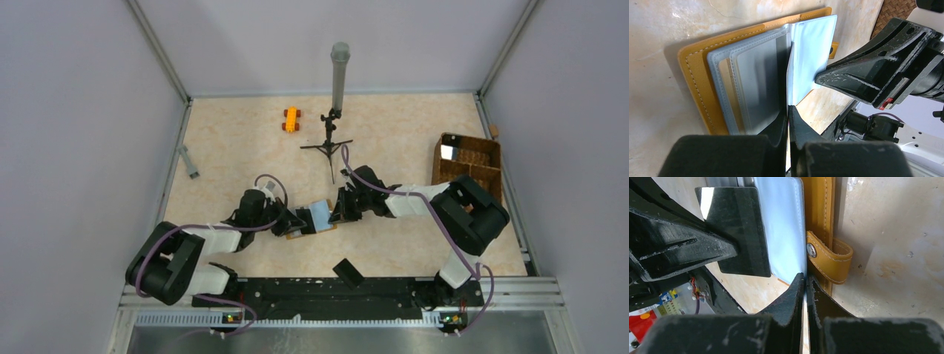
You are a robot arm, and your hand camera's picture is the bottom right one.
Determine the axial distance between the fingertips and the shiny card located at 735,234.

Estimated 4.1 cm.

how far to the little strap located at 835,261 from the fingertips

4.6 cm, roughly.

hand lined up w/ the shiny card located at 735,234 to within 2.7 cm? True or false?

false

